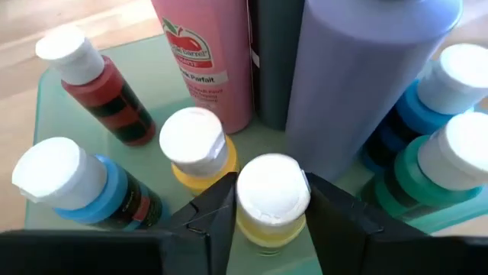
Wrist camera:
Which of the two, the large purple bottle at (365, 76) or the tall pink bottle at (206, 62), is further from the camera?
the tall pink bottle

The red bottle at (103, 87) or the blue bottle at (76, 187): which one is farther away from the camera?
the red bottle

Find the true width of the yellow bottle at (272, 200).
around 0.026 m

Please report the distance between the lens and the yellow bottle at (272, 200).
around 0.088 m

